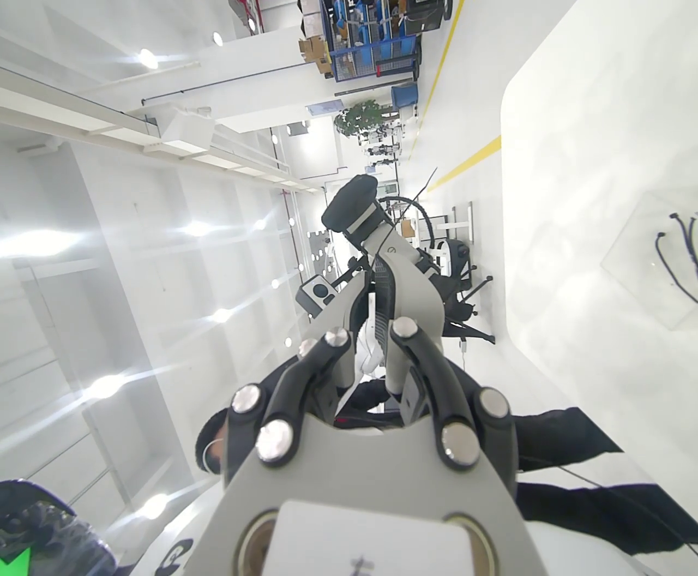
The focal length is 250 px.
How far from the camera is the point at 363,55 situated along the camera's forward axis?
4.511 meters

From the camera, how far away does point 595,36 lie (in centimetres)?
29.8

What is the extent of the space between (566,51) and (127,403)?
308.12 inches

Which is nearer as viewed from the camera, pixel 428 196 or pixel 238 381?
pixel 428 196

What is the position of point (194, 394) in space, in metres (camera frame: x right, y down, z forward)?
(-4.340, 3.092, 5.995)

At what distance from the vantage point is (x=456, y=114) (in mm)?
2933

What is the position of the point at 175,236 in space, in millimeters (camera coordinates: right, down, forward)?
(-4993, -847, 6232)

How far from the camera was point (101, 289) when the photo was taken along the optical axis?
16.231 ft

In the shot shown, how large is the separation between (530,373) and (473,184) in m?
1.893

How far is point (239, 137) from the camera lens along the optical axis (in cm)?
727.7

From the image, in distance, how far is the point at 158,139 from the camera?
5.695 m

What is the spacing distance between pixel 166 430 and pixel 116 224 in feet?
15.479

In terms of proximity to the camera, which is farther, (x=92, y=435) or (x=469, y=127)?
(x=92, y=435)

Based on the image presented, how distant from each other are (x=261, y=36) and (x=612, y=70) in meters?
7.023

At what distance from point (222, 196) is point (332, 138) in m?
4.195

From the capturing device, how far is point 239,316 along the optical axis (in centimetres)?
727.7

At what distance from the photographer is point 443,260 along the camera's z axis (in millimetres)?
3178

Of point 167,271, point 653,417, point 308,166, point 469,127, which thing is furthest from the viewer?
point 308,166

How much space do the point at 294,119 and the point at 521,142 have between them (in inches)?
267.02

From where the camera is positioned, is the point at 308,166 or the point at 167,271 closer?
the point at 167,271

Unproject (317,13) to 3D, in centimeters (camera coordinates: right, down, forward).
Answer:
(-93.0, -448.9, 426.0)

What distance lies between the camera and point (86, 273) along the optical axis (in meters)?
4.787

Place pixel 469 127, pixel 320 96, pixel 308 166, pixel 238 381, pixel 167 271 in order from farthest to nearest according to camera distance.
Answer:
1. pixel 308 166
2. pixel 238 381
3. pixel 167 271
4. pixel 320 96
5. pixel 469 127
